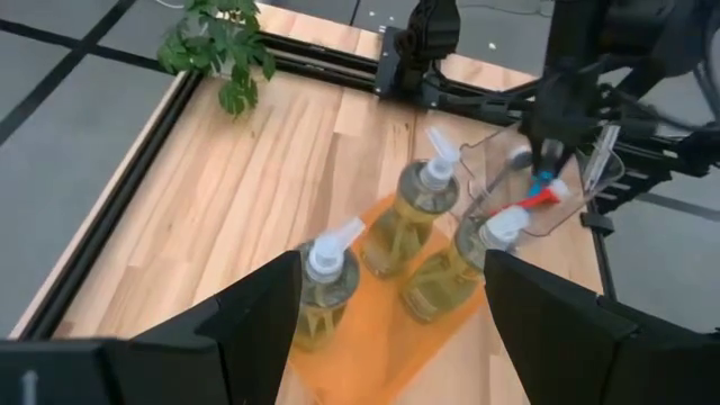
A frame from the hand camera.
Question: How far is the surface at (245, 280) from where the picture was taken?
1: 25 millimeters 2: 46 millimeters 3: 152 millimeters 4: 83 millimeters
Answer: 4

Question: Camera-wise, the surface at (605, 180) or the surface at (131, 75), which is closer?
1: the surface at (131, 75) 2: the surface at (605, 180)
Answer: 2

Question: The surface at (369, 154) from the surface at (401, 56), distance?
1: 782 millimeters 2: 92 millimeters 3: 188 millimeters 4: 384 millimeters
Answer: 3

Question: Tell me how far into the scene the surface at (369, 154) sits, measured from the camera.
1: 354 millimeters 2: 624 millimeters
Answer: 2

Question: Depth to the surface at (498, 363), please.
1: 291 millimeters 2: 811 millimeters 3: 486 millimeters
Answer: 3

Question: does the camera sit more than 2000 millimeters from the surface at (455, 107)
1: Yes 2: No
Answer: 2

